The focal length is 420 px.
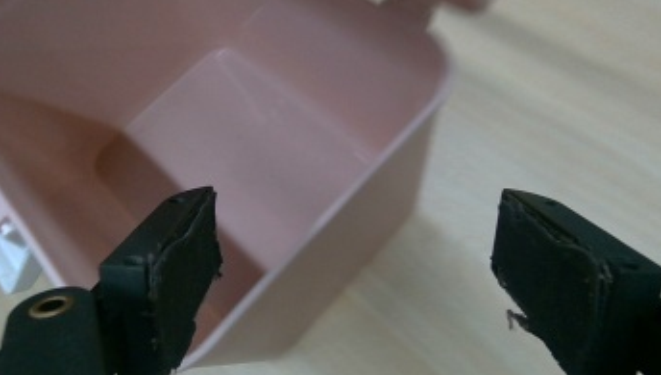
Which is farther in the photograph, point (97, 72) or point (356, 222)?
point (97, 72)

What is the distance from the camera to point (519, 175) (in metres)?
0.264

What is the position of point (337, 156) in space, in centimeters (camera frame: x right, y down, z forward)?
(0.4, -2.1, 28.3)

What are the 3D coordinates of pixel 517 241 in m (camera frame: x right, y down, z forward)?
(0.039, 0.011, 0.088)

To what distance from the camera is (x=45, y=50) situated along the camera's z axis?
0.804 feet

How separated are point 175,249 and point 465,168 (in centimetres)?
22.9

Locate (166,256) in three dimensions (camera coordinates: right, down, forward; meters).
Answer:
(-0.027, 0.012, 0.069)

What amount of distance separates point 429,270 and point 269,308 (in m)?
0.120

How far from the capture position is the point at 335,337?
0.786ft

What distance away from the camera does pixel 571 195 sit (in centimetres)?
25.5

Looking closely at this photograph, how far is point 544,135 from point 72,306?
0.279m

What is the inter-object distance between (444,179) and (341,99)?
0.085 meters

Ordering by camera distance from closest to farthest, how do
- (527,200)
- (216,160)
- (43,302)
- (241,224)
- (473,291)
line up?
(43,302), (527,200), (473,291), (241,224), (216,160)

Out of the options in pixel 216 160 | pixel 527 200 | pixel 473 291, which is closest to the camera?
pixel 527 200

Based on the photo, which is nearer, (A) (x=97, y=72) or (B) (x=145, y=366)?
(B) (x=145, y=366)

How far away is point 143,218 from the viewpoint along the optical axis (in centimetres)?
28.4

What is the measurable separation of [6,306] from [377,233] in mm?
255

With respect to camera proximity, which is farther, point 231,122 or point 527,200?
point 231,122

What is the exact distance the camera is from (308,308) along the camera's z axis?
212 mm

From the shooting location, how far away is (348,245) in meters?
0.194

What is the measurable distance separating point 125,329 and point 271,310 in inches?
4.02

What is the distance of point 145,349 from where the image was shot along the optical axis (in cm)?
6.7

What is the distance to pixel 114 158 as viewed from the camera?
0.306 metres
